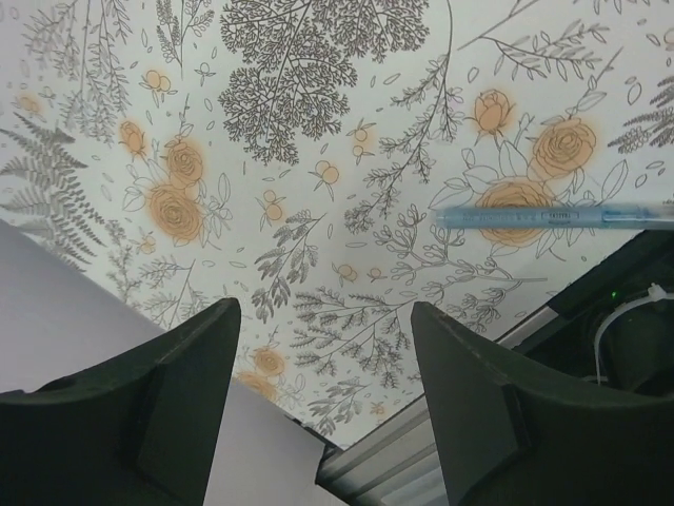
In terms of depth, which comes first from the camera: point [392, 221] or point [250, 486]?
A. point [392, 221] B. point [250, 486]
A

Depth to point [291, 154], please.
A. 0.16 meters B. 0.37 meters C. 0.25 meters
C

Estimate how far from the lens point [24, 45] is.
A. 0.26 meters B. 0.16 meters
A

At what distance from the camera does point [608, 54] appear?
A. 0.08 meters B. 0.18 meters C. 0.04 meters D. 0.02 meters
B

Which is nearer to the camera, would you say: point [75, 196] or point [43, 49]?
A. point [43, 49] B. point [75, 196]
A

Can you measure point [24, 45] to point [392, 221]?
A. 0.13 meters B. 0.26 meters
B

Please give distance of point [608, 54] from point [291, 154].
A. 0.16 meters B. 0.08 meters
A

